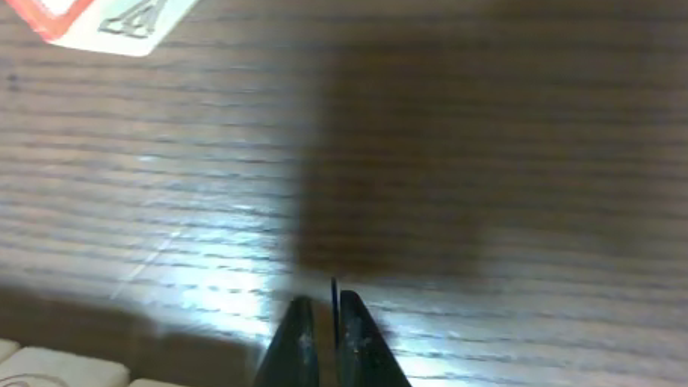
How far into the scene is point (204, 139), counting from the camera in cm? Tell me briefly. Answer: From the lens, point (204, 139) is about 10.9 centimeters away.
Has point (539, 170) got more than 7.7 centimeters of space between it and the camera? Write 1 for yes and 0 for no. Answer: 1
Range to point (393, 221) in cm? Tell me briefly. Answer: The depth of point (393, 221) is 10.9 centimeters.
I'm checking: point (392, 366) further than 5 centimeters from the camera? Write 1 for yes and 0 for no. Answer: 1
